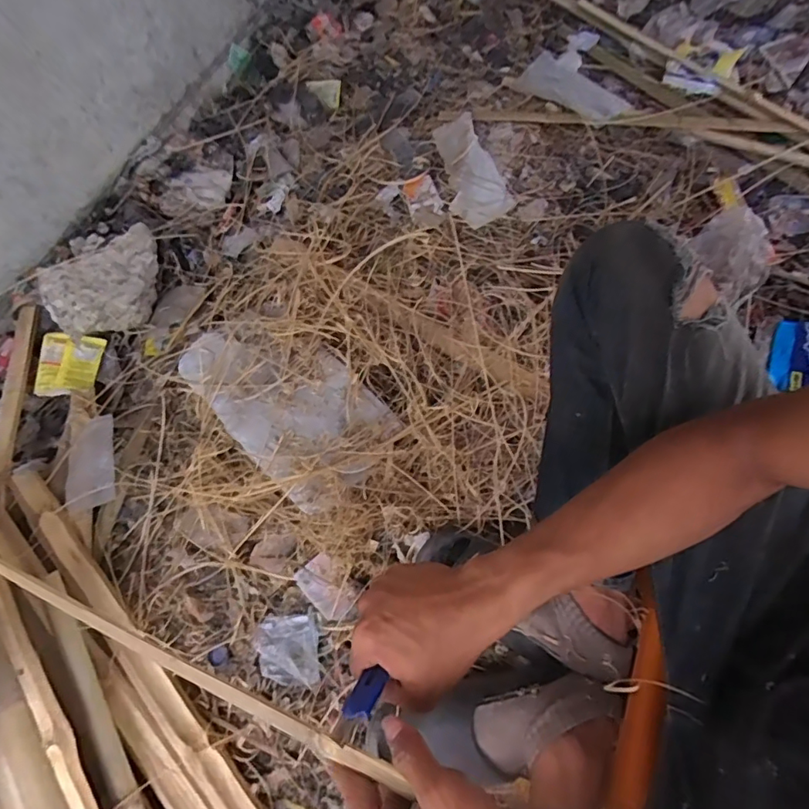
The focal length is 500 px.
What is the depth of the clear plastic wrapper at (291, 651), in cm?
70.4
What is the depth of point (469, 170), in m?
0.999
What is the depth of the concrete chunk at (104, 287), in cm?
95.4
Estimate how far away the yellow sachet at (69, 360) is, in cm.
92.5
